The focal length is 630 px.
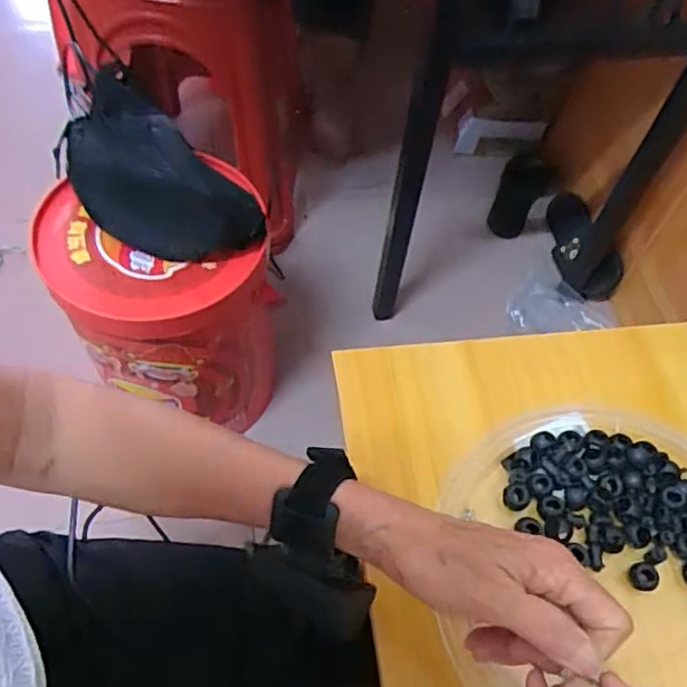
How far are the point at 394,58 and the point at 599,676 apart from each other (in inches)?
37.79

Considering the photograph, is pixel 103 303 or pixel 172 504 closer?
pixel 172 504

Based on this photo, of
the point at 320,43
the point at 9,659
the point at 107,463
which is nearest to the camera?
the point at 107,463

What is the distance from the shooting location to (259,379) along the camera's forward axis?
2.819 feet

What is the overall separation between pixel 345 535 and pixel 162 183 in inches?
18.77

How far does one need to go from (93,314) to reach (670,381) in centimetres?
54.8

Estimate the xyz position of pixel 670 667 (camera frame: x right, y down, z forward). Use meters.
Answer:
(0.202, 0.200, 0.369)

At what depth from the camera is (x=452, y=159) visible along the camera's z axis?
4.404 ft

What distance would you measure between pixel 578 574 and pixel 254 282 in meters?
0.527

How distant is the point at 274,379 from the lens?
36.45 inches

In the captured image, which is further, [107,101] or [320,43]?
[320,43]

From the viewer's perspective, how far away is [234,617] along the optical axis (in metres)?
0.465

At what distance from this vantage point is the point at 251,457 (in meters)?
0.325

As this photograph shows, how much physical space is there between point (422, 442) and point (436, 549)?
0.162 m

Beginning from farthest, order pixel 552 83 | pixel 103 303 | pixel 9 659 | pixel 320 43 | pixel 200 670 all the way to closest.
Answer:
1. pixel 552 83
2. pixel 320 43
3. pixel 103 303
4. pixel 200 670
5. pixel 9 659

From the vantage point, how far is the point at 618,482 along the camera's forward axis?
1.353 ft

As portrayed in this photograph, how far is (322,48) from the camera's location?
102.7cm

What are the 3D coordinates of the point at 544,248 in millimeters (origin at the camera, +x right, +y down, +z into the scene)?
(369, -172, 1163)

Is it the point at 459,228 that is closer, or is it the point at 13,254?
the point at 13,254

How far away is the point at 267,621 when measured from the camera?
1.521 ft

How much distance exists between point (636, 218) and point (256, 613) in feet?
2.876

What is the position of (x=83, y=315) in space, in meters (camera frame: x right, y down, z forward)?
(-0.270, -0.028, 0.659)

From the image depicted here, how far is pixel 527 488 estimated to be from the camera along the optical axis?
41.2 centimetres
